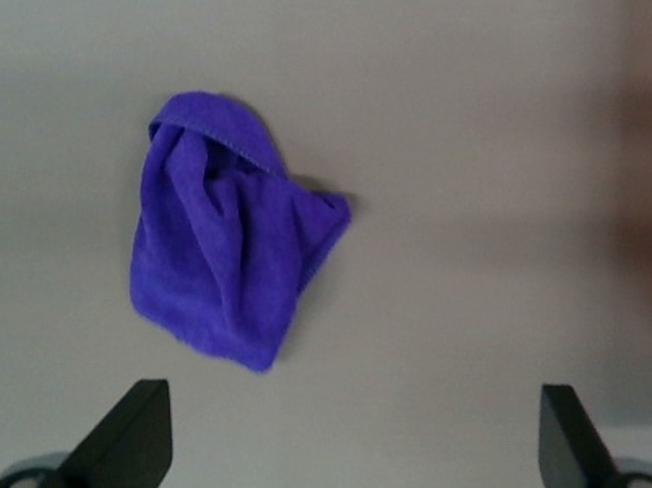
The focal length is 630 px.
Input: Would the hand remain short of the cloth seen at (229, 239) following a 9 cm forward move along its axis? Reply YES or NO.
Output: YES
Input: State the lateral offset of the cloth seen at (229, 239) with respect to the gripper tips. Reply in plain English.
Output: Roughly 8.8 cm to the left.
